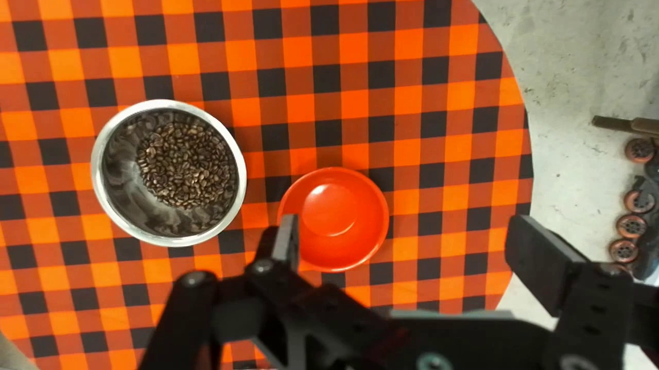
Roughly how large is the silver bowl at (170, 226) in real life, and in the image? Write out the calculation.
True size ~ 20.1 cm
Edge pixels: (91, 173), (246, 173)
Size in pixels = 246 - 91 = 155 px
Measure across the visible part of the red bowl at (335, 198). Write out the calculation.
True size ~ 16.2 cm
Edge pixels: (310, 173), (362, 262)
Size in pixels = sqrt((362 - 310)**2 + (262 - 173)**2) = 103 px
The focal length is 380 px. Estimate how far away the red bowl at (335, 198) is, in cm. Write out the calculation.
Distance = focal length * true size / size in pixels = 380 * 16.2 / 103 = 59.8 cm
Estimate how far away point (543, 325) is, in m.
1.591
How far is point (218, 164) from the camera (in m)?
0.545
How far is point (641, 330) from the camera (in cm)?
11.4
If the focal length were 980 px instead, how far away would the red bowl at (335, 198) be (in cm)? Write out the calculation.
Distance = focal length * true size / size in pixels = 980 * 16.2 / 103 = 154.1 cm
